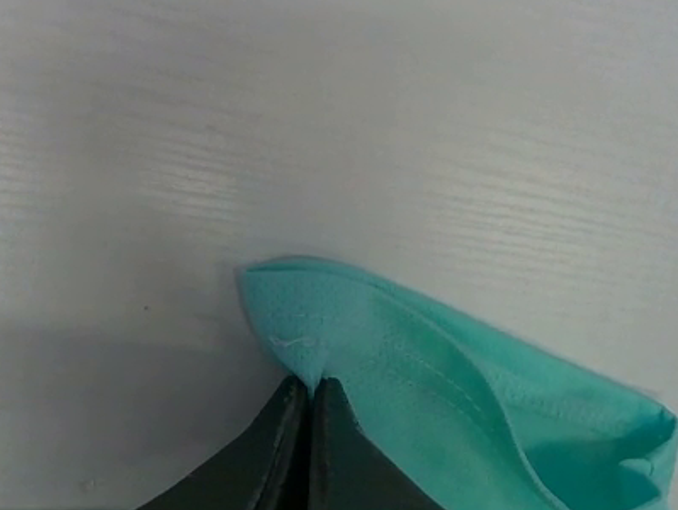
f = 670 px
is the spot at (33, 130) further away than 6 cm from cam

yep

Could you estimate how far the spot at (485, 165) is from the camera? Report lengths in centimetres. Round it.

16 cm

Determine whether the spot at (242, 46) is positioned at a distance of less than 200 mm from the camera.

yep

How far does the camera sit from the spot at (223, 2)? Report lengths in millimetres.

131 mm

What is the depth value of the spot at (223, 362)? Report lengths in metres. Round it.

0.14 m

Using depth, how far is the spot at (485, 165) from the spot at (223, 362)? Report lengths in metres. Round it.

0.07 m

